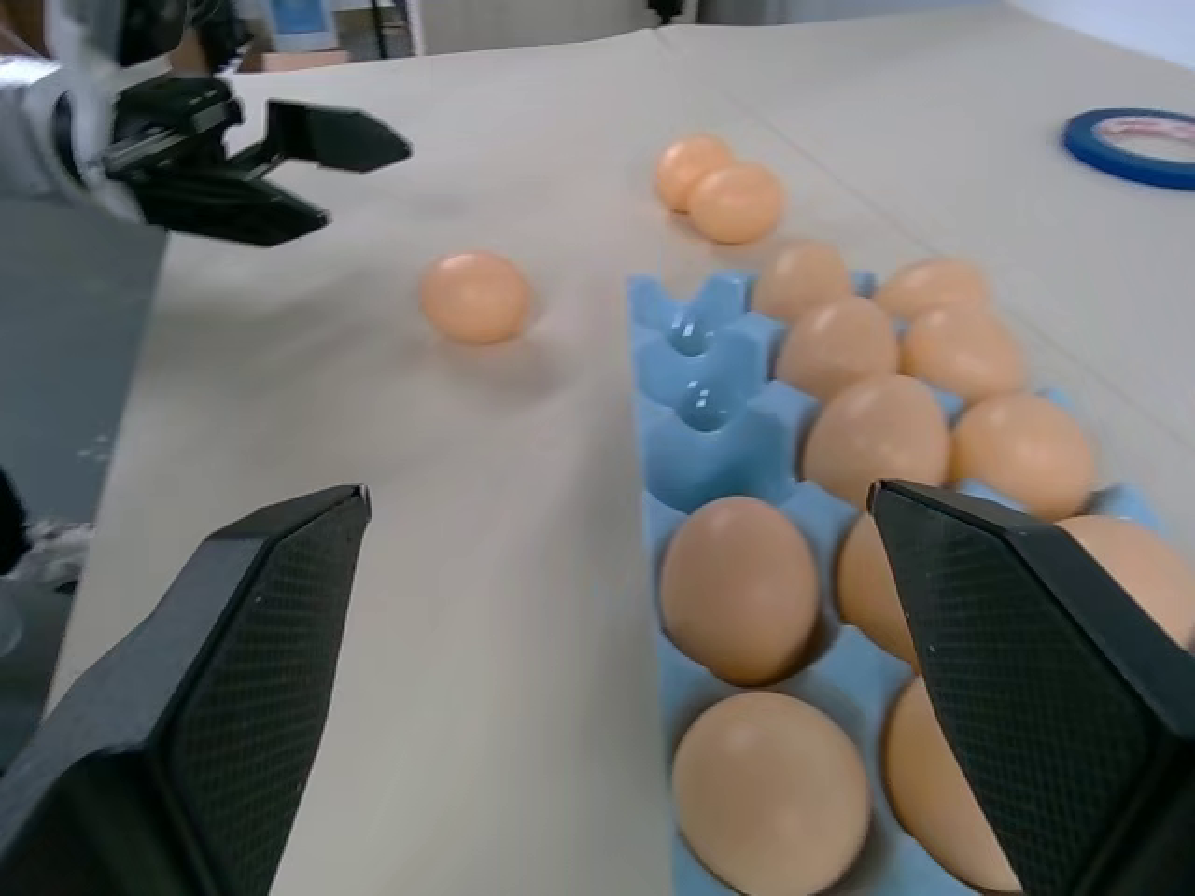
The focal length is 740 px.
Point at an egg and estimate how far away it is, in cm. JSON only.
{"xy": [770, 779], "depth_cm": 15.0}
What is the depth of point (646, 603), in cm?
23.3
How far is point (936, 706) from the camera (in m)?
0.086
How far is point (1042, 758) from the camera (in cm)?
6.7
